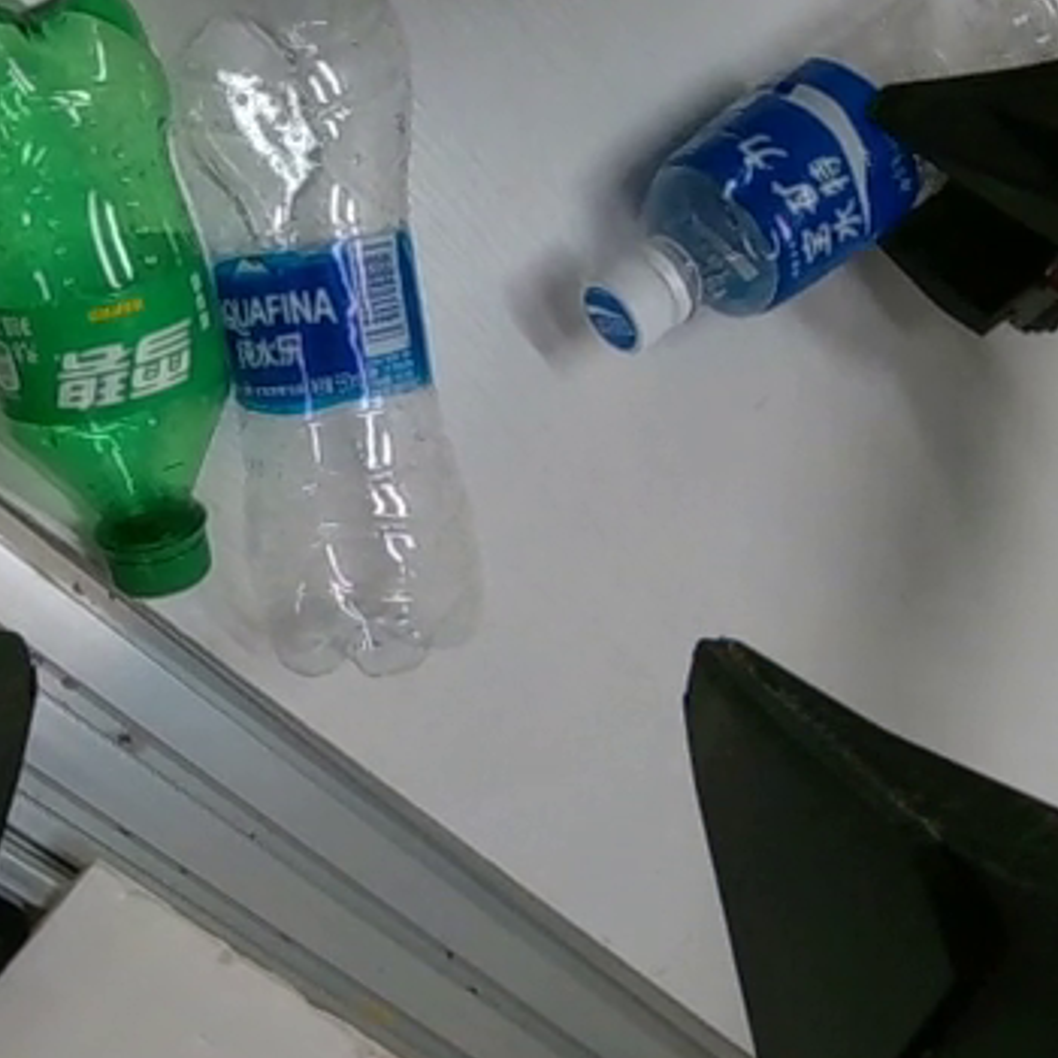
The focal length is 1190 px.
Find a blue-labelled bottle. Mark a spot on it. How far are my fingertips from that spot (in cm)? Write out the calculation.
Where the fingertips would meet: at (351, 662), depth ≈ 14.9 cm
Blue-labelled bottle: at (790, 185), depth ≈ 37.2 cm
Ahead = object depth - fingertip depth = 37.2 - 14.9 = 22.3 cm
Right of the fingertips ≈ 13.0 cm
Down from the fingertips ≈ -12.5 cm
Distance = √(ahead² + right² + down²) = √(22.3² + 13.0² + (-12.5)²) = 28.7 cm
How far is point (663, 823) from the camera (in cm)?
47.6
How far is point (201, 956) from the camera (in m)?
0.390
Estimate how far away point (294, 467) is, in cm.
33.2
